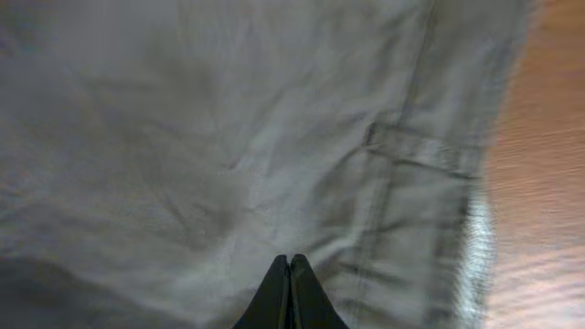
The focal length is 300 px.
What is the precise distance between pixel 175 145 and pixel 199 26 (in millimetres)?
70

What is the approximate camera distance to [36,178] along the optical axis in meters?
0.162

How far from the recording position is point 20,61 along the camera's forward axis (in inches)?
6.52

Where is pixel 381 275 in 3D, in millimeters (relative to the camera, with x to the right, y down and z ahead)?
(49, 62, 165)

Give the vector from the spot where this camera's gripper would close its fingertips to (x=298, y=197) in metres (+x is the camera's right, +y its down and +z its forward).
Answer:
(0.004, -0.015, 0.071)

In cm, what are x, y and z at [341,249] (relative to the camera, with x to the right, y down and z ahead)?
(2.7, 4.7, 16.5)

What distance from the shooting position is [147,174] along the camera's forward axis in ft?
0.539

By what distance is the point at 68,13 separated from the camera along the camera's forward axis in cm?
16.8

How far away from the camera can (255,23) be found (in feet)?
0.560

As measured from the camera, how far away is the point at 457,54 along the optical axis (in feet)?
0.568

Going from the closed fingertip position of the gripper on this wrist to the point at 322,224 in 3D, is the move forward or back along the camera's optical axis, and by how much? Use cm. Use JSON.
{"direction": "forward", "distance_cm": 7.0}

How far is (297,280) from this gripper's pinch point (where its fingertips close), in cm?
2.2

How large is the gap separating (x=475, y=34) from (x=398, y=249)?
0.135m

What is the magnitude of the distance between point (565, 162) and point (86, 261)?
278 mm

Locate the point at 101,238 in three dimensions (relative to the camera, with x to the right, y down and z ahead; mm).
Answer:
(-105, 41, 162)

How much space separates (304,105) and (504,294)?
0.512 ft

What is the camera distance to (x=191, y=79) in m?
0.168

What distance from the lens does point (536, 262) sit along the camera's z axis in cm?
16.8

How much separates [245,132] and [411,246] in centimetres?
11.3

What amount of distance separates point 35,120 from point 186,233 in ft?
0.347

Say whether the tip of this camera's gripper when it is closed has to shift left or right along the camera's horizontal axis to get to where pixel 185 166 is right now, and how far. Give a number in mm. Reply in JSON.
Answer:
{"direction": "left", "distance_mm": 59}

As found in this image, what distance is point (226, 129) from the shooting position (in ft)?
0.548
